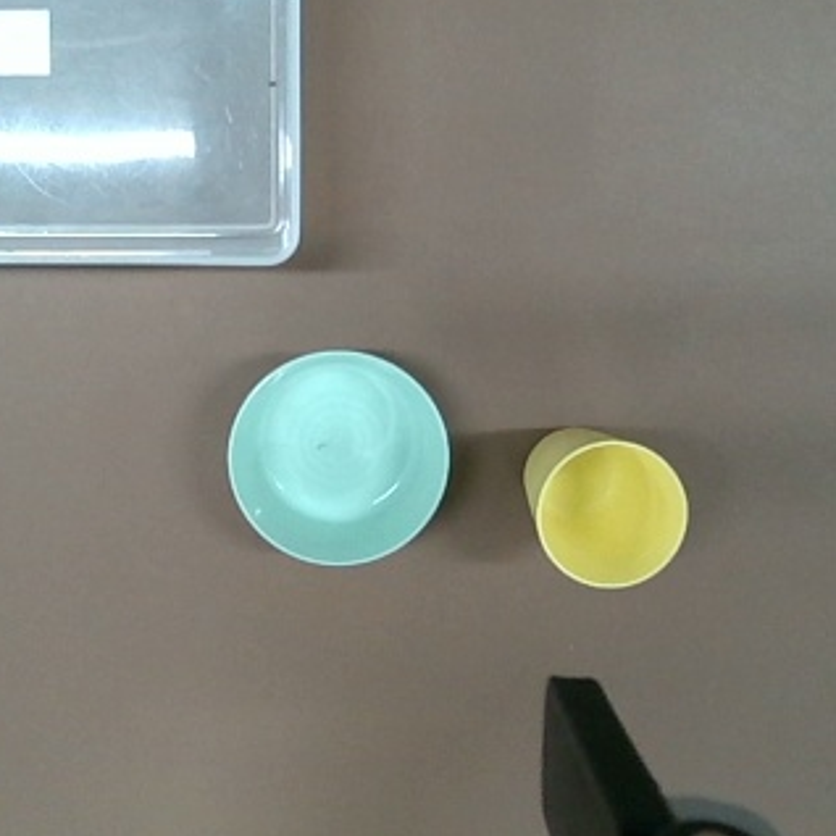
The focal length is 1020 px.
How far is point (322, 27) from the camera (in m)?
0.56
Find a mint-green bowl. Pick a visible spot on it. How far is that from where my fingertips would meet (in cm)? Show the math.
Where the fingertips would meet: pixel (244, 738), depth ≈ 16.4 cm
Mint-green bowl: pixel (337, 440), depth ≈ 59.6 cm
Ahead = object depth − fingertip depth = 59.6 − 16.4 = 43.2 cm
Right of the fingertips ≈ 2.8 cm
Down from the fingertips ≈ -1.1 cm
Distance = √(ahead² + right² + down²) = √(43.2² + 2.8² + (-1.1)²) = 43.3 cm
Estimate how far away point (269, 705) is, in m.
0.62
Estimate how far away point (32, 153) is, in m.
0.58
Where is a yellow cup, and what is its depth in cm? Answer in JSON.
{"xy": [605, 498], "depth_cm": 58.6}
